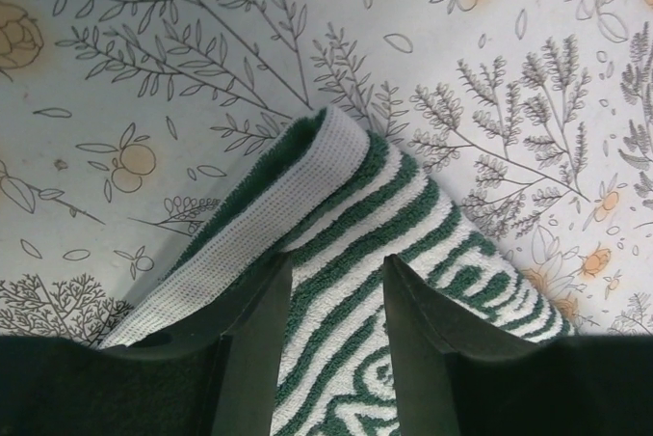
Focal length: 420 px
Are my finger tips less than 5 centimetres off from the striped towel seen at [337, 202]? Yes.
